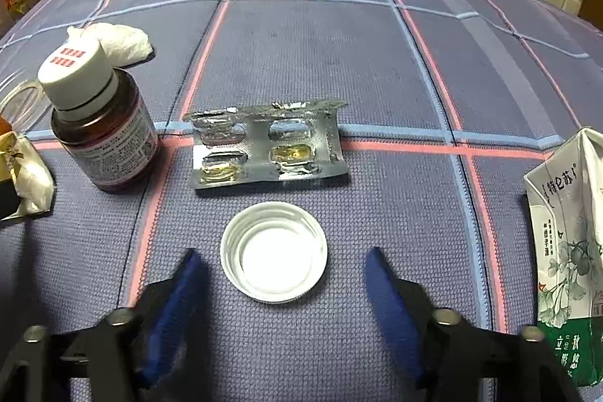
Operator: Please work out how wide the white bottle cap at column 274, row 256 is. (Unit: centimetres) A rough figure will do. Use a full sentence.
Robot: The estimated width of the white bottle cap at column 274, row 256 is 4 centimetres.
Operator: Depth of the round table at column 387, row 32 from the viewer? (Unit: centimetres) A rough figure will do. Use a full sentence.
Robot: From the lens, the round table at column 387, row 32 is about 22 centimetres away.
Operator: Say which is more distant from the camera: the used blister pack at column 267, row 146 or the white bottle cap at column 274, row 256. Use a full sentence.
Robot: Of the pair the used blister pack at column 267, row 146 and the white bottle cap at column 274, row 256, the one farther out is the used blister pack.
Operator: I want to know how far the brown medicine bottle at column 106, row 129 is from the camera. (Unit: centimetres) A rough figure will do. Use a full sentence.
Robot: The camera is separated from the brown medicine bottle at column 106, row 129 by 11 centimetres.
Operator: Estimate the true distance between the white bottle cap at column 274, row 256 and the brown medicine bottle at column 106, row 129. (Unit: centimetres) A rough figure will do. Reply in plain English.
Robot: Straight-line distance, the white bottle cap at column 274, row 256 to the brown medicine bottle at column 106, row 129: 9 centimetres.
